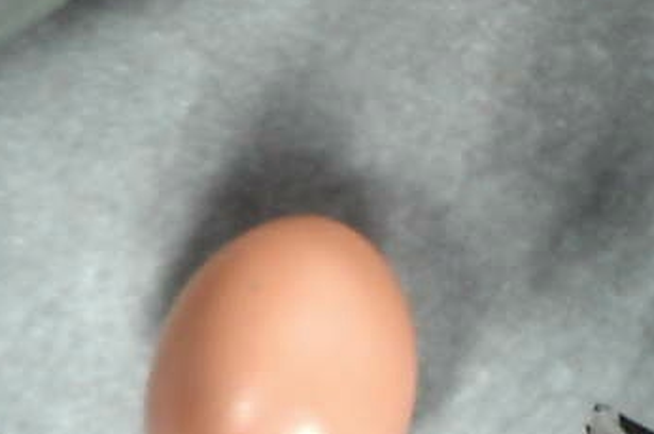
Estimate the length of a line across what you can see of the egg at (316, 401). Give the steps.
Actual size ≈ 4.3 cm
Opposite edges: (153, 361), (408, 424)
Apparent size = √((408 − 153)² + (424 − 361)²) = 263 px
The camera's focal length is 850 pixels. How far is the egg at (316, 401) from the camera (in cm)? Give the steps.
Depth = focal length × actual size / apparent size = 850 × 4.3 / 263 = 13.9 cm
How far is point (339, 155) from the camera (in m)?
0.156
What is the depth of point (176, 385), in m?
0.135
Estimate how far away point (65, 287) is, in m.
0.167
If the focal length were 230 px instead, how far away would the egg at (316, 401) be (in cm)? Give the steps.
Depth = focal length × actual size / apparent size = 230 × 4.3 / 263 = 3.8 cm
